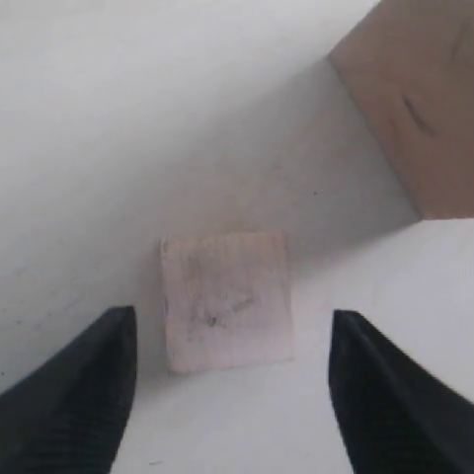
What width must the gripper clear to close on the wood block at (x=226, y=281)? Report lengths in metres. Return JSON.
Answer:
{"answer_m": 0.037}
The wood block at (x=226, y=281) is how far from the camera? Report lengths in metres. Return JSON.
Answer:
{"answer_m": 0.144}
